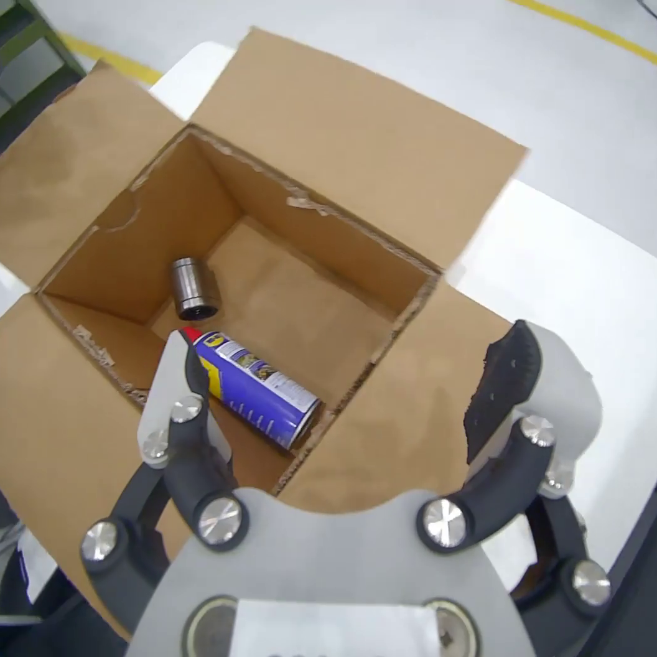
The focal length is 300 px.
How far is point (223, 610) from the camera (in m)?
0.048
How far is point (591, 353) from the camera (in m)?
0.361
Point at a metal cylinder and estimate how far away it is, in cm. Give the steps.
Pixel: (196, 297)
Edges: (191, 258), (199, 320)
Apparent size = √((199 − 191)² + (320 − 258)²) = 63 px
Physical size ≈ 8.3 cm
Depth = focal length × physical size ÷ apparent size = 300 × 8.3 ÷ 63 = 39.5 cm
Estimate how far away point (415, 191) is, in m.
0.245
